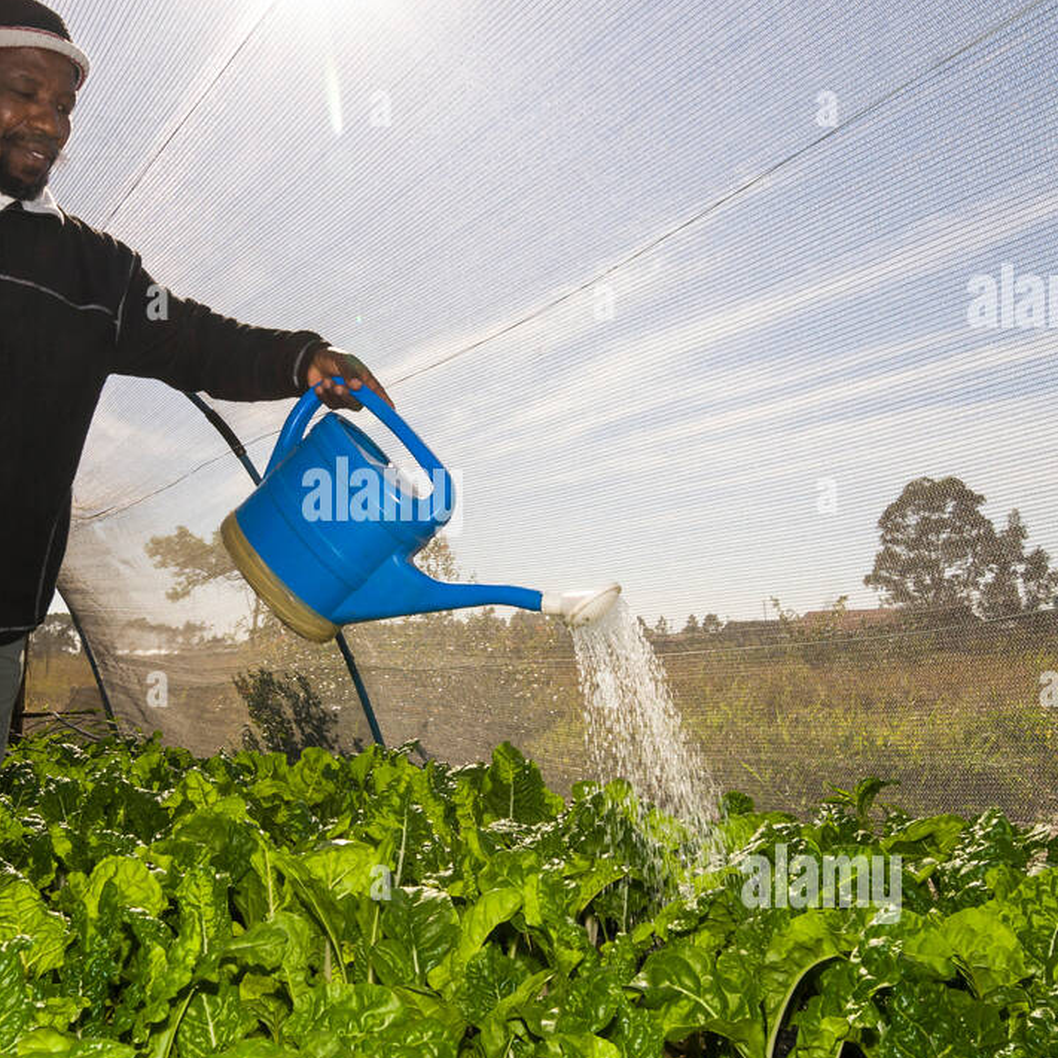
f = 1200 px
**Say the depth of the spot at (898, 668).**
Its depth is about 189.9 cm.

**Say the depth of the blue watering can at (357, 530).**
Its depth is about 186.7 cm.

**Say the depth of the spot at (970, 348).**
Its depth is about 169.2 cm.

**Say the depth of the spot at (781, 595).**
Its depth is about 200.1 cm.

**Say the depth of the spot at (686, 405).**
Its depth is about 207.8 cm.

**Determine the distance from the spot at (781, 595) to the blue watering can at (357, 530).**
72.4 cm or so.

